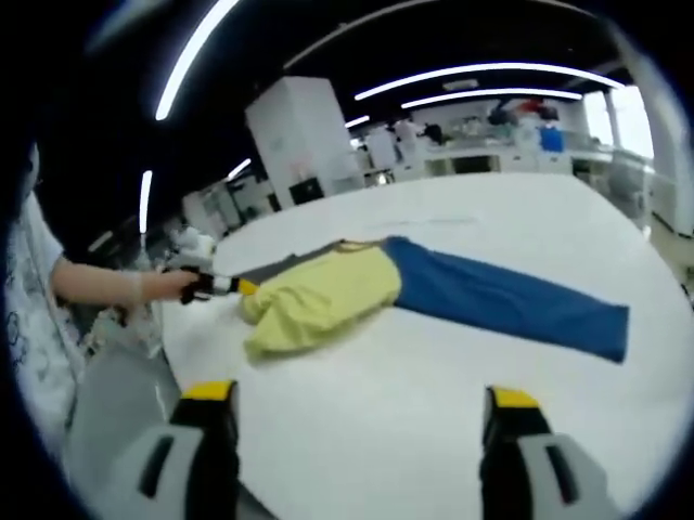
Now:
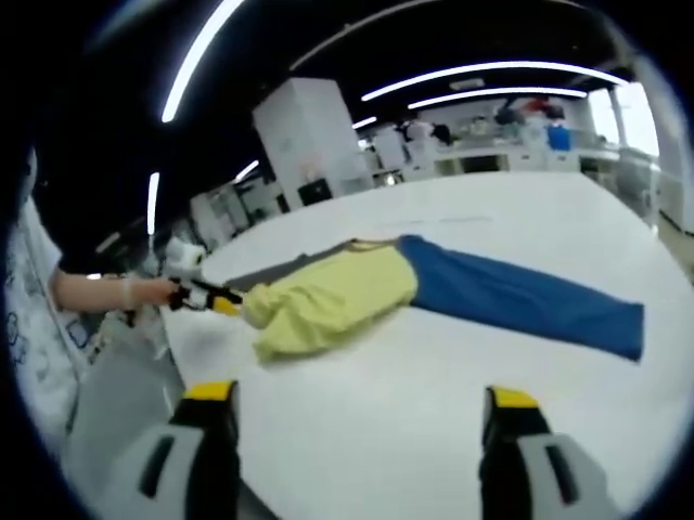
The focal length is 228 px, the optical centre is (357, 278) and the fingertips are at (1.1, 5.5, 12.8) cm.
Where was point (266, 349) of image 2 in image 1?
[255, 347]
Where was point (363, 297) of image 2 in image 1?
[349, 297]
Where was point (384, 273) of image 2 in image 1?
[369, 274]
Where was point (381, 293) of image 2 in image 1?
[366, 293]
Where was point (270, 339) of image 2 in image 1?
[259, 337]
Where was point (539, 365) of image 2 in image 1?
[521, 366]
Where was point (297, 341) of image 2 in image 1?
[285, 340]
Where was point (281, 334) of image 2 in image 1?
[269, 332]
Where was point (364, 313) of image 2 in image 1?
[349, 313]
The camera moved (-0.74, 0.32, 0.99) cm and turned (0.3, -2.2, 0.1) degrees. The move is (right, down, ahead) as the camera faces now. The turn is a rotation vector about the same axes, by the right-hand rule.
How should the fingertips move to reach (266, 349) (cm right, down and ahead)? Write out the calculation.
Same point in image 1: (255, 347)
Lens distortion: small
Corrected for the turn = (255, 347) rotated by (-0.3, 2.2, -0.1) degrees = (265, 347)
Shift in y = 347 - 349 = -2 px, too small to triangulate
Depth by eye ~ 27.4 cm
Right of the camera ~ -12.0 cm
Down from the camera ~ 9.3 cm
From the fingertips = (right, down, depth) - fingertips = (-12.0, 9.3, 27.4) - (1.1, 5.5, 12.8) = (-13.1, 3.8, 14.6) cm
If I closed now, would that point be between the fingertips? no
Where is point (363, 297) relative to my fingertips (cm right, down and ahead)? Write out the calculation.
Same point in image 1: (349, 297)
Lens distortion: small
Corrected for the turn = (349, 297) rotated by (-0.3, 2.2, -0.1) degrees = (358, 298)
Shift in x = 358 - 363 = -5 px, too small to triangulate
Depth by eye ~ 31.0 cm
Right of the camera = (x - centre x) * depth / focal length = (363 - 357) * 31.0 / 228 = 0.8 cm
Down from the camera = (y - centre y) * depth / focal length = (297 - 278) * 31.0 / 228 = 2.6 cm
From the fingertips = (right, down, depth) - fingertips = (0.8, 2.6, 31.0) - (1.1, 5.5, 12.8) = (-0.3, -2.9, 18.2) cm
If I closed now, would that point be between the fingertips? no
